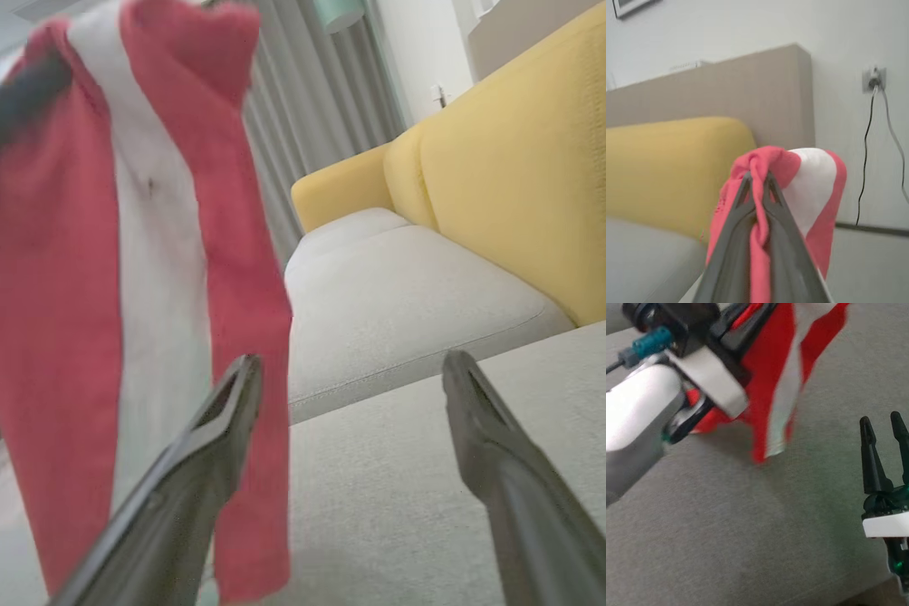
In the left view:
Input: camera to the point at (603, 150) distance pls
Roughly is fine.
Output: 0.49 metres
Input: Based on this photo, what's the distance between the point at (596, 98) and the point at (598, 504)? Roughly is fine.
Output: 0.46 metres
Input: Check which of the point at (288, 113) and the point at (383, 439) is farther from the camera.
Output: the point at (288, 113)
